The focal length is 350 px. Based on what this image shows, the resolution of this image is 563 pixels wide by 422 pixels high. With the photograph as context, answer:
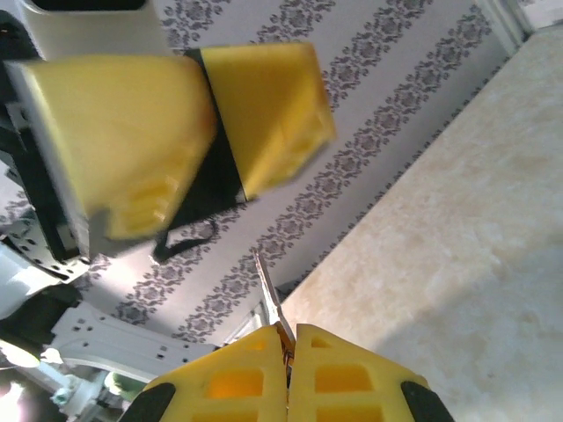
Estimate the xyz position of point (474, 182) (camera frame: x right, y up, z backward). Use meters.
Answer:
(0.288, 0.048, -0.513)

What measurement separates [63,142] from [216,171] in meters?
0.082

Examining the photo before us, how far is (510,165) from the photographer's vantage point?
1.575ft

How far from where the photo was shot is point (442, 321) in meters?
0.408

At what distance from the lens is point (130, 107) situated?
68 millimetres

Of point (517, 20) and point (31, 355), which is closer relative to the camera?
point (31, 355)

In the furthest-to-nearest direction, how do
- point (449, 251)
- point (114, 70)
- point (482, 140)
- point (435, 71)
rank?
point (435, 71) → point (482, 140) → point (449, 251) → point (114, 70)

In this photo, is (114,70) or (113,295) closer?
(114,70)

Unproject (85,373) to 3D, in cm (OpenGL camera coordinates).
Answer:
(-30.9, -25.0, -53.9)

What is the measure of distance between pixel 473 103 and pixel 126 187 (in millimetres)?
723

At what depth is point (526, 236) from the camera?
395 mm

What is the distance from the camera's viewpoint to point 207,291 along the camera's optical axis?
29.45 inches

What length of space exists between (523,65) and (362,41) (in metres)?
0.284

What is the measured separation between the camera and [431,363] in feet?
1.265

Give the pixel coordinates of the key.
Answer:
(266, 286)

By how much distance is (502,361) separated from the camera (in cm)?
33.1

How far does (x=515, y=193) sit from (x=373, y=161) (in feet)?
1.051

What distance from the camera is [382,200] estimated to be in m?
0.673
